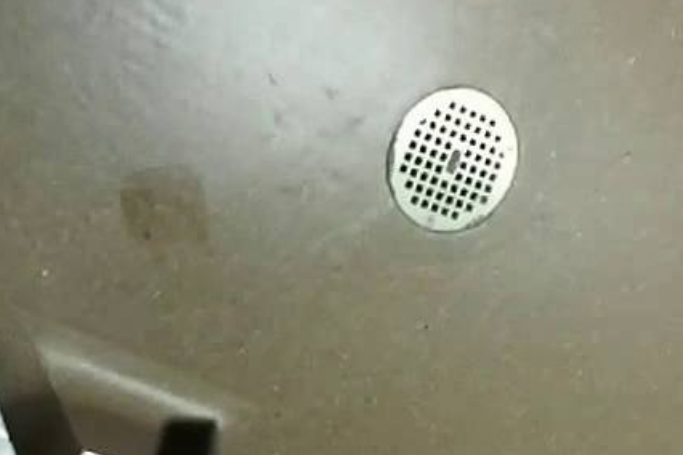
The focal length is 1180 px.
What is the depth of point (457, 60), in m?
1.08
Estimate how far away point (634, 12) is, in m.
1.13
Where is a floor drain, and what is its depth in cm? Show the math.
Position in the image: (451, 159)
Endpoints: (419, 225), (485, 93)
Size in pixels = √((485 - 419)² + (225 - 93)²) = 148 px
Actual size ≈ 13.7 cm
Depth = focal length × actual size / size in pixels = 1180 × 13.7 / 148 = 109.2 cm
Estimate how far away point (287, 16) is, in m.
1.01
